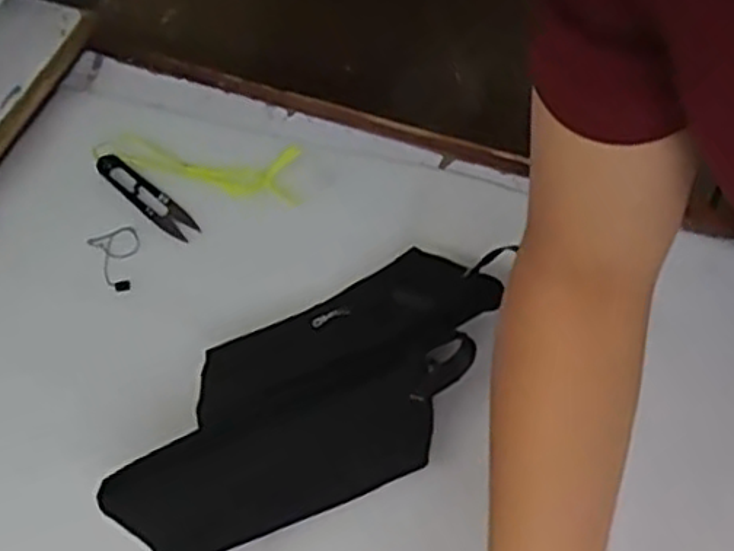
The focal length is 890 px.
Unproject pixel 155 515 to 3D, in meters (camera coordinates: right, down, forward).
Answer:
(-0.119, 0.134, 0.507)

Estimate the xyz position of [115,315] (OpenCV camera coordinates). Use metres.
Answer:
(-0.180, 0.029, 0.645)

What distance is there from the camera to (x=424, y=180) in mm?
673

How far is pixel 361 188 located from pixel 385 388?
20.1 centimetres

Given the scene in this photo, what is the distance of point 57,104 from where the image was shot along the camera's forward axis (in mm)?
728

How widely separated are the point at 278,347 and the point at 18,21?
359 millimetres

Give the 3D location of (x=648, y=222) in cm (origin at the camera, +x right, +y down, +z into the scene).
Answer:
(11.7, -2.2, 36.7)

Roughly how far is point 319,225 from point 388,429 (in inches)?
7.51

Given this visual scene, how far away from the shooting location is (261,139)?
69.7 cm

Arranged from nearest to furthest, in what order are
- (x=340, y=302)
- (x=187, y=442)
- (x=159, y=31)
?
1. (x=187, y=442)
2. (x=340, y=302)
3. (x=159, y=31)

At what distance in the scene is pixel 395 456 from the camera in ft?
1.80

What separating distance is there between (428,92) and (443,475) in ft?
3.62

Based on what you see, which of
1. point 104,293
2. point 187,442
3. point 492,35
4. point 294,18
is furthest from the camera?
point 492,35

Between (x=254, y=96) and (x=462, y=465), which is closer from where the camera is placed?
(x=462, y=465)

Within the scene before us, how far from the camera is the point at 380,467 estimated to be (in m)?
0.55

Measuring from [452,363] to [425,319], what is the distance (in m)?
0.03

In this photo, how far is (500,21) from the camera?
1.59 m

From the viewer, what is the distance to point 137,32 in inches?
43.49

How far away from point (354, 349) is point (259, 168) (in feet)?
0.69

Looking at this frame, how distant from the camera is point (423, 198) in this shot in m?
0.67

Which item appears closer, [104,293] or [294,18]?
[104,293]

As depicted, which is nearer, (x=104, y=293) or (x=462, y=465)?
(x=462, y=465)

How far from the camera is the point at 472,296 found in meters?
0.54
